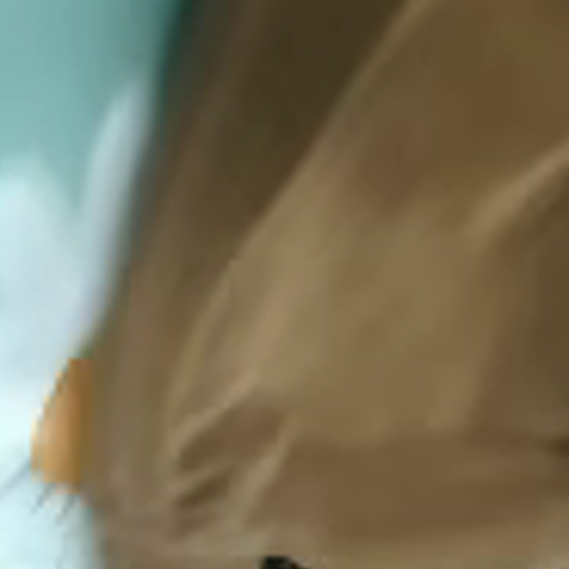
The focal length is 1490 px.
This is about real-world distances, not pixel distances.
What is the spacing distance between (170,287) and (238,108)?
30mm

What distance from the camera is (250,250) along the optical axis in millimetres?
236

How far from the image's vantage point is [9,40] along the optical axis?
0.589ft

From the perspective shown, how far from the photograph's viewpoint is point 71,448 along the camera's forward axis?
0.233 m

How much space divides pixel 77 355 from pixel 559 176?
114mm

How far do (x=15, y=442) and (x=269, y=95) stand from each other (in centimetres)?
6.4

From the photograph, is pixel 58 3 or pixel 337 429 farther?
pixel 337 429

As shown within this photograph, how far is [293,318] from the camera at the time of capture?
260mm

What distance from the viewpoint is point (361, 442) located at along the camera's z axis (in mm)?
305

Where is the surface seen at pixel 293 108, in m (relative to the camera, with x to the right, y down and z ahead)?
(0.001, -0.026, 0.224)

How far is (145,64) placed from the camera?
7.85 inches

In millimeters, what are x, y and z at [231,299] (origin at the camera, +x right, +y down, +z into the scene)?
(-8, 2, 240)

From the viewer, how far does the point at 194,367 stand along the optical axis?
0.801 ft

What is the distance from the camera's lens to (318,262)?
25.6cm

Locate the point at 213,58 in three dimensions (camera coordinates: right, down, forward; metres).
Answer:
(-0.010, -0.031, 0.208)

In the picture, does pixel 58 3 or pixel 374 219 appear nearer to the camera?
pixel 58 3

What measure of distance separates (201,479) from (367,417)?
4.8cm

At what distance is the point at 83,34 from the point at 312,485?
13.2cm

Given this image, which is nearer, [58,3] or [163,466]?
[58,3]

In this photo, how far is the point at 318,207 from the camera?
24.6 centimetres

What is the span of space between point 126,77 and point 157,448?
0.248 ft
